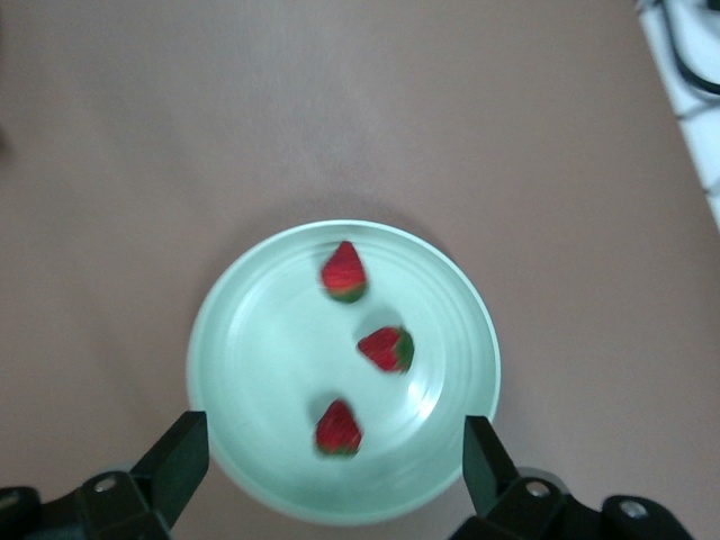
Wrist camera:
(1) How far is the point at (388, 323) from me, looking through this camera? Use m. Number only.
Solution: 0.300
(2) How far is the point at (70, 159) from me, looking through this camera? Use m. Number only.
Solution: 0.295
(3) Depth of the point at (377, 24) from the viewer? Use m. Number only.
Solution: 0.287
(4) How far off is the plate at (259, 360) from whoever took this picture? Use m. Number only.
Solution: 0.302
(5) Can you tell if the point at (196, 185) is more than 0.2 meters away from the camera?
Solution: yes
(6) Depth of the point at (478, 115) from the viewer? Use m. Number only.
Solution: 0.293
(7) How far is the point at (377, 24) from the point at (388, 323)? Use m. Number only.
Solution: 0.200
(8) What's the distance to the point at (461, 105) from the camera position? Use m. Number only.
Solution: 0.293
